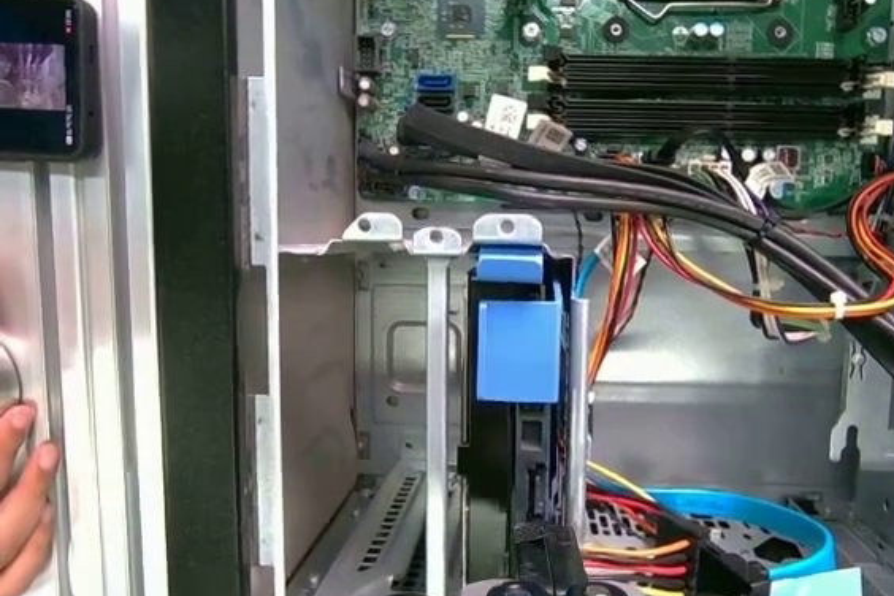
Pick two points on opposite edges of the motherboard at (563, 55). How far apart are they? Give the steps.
Actual size ≈ 23.8 cm
Opposite edges: (359, 52), (889, 62)
Apparent size = √((889 − 359)² + (62 − 52)²) = 530 px
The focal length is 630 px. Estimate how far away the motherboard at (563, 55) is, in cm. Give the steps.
Depth = focal length × actual size ÷ apparent size = 630 × 23.8 ÷ 530 = 28.3 cm
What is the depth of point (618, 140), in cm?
28.9
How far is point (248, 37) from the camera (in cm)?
14.6
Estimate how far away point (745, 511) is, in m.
0.201
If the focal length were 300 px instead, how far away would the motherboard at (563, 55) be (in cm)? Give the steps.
Depth = focal length × actual size ÷ apparent size = 300 × 23.8 ÷ 530 = 13.5 cm
